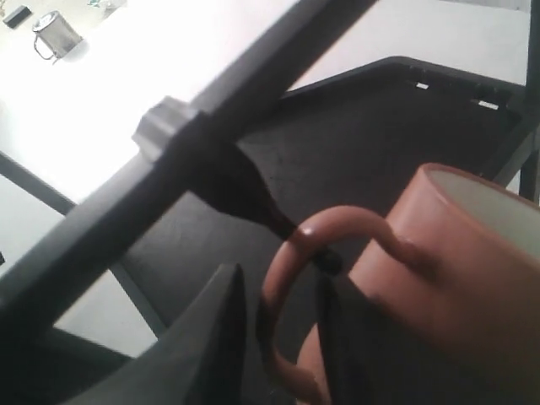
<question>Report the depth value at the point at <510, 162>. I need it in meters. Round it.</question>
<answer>Roughly 0.23 m.</answer>
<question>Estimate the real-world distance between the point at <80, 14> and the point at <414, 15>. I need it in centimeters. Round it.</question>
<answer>Straight line: 93 cm.</answer>
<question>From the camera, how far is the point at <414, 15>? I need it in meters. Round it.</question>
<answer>About 0.59 m from the camera.</answer>
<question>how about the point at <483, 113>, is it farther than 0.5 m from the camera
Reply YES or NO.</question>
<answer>NO</answer>
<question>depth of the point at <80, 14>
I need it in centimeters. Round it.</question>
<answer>It's 115 cm away.</answer>
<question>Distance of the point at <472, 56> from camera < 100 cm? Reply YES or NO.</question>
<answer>YES</answer>
